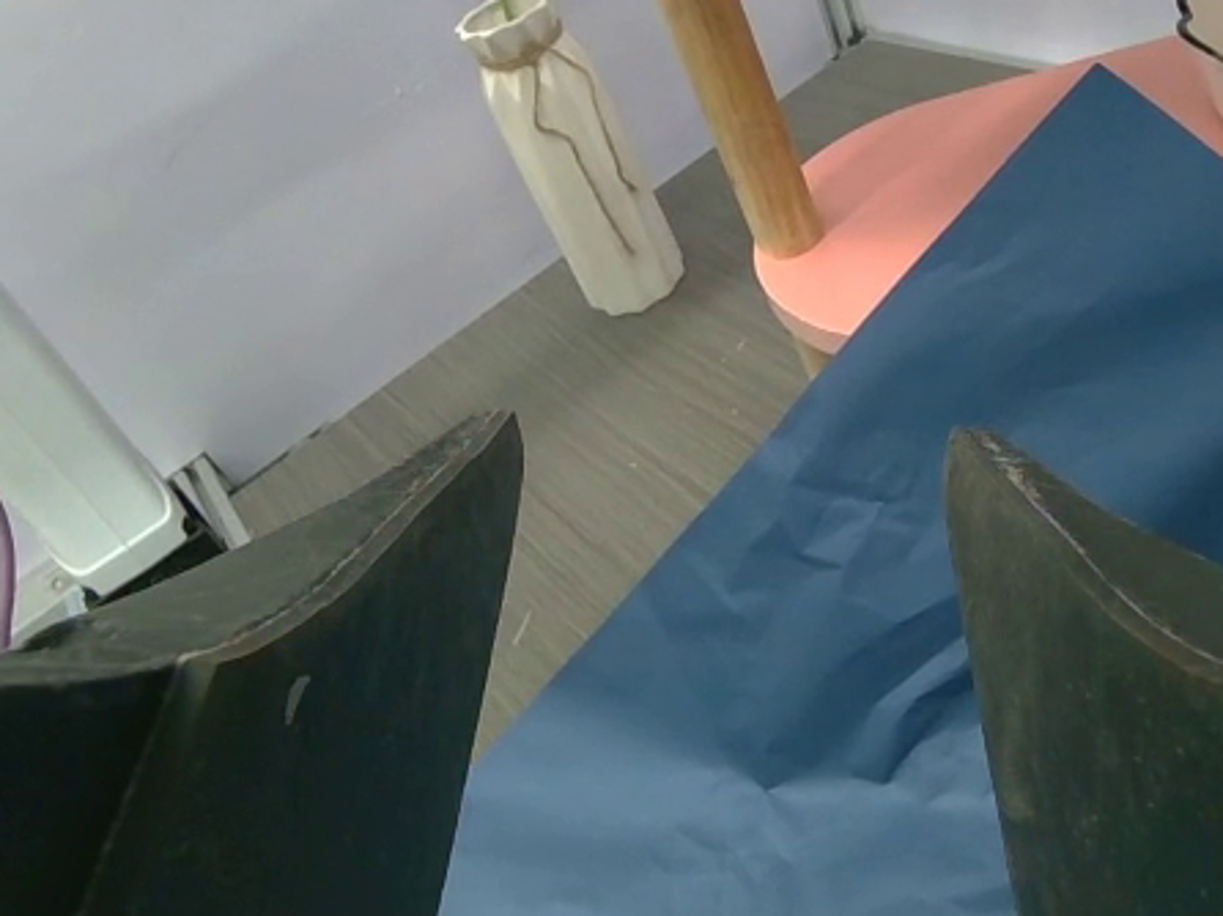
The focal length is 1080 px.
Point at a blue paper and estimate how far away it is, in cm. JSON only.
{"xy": [747, 785], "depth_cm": 48.5}
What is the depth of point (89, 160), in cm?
74.9
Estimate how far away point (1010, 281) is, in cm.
37.8
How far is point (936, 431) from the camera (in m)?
0.409
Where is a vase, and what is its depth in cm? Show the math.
Position in the image: (552, 105)
Edges: (524, 175), (621, 130)
Size in the image = sqrt((621 - 524)^2 + (175 - 130)^2) = 107 px
Real size: about 7.4 cm
Depth = focal length * real size / size in the image = 1080 * 7.4 / 107 = 74.7 cm
